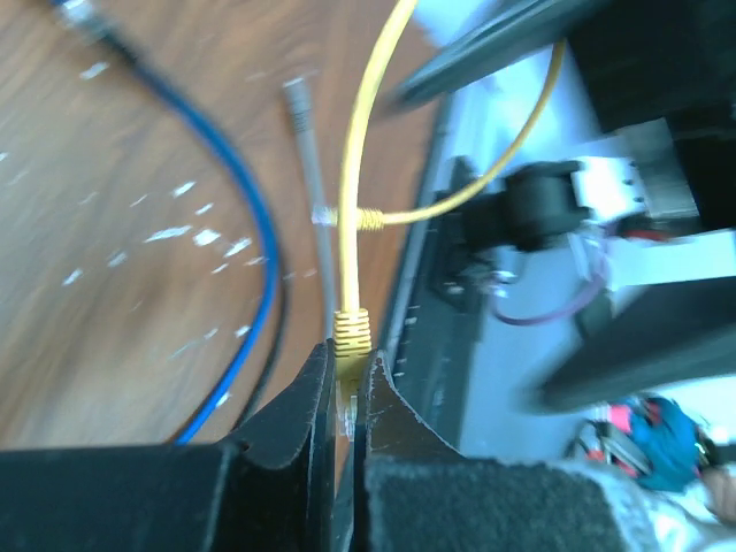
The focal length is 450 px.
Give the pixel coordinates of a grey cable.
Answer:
[307,173]

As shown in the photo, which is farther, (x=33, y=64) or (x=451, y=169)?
(x=451, y=169)

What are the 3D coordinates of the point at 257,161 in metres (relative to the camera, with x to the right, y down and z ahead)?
(-0.092, -0.092, 0.348)

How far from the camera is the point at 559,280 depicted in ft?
2.549

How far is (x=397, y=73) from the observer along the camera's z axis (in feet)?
1.699

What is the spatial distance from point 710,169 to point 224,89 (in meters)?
0.313

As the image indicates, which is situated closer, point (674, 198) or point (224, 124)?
point (674, 198)

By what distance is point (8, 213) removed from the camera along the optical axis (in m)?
0.227

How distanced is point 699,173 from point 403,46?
46.0 cm

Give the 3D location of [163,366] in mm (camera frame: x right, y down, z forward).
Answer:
(-129, 53, 271)

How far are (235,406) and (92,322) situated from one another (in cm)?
10.3

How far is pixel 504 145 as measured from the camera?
2.291ft

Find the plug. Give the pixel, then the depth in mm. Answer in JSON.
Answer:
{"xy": [349, 336], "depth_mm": 142}

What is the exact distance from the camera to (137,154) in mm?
280

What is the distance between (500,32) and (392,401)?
0.291ft

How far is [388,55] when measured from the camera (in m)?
0.140

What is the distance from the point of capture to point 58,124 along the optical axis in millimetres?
249

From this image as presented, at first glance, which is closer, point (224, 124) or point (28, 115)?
point (28, 115)

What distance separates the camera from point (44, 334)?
22.9 cm
